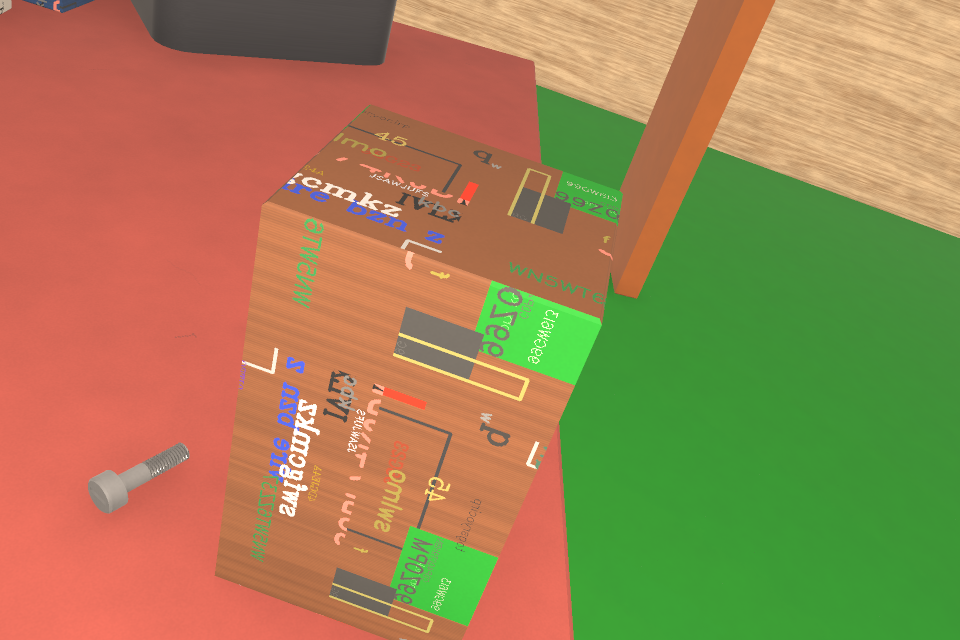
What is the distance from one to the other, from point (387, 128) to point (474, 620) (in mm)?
143

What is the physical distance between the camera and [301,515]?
0.204m

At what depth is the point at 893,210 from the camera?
10.520ft

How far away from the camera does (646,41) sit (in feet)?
10.235

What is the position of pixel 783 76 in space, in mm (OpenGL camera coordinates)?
(1151, 924, -3058)

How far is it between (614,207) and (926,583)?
1.669m

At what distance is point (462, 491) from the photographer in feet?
0.617

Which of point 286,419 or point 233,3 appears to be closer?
point 286,419

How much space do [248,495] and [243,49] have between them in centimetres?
40.4

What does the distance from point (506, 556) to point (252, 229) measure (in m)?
0.198

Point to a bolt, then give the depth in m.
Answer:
(118, 487), 0.229 m

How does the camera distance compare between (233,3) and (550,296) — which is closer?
(550,296)

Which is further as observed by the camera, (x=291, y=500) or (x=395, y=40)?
(x=395, y=40)

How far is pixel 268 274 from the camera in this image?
0.167 m

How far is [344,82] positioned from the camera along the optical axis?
54.2 centimetres

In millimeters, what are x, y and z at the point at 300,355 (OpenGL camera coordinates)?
(-39, -8, -177)

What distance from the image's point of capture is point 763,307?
2.279 metres

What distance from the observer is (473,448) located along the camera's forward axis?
7.09 inches
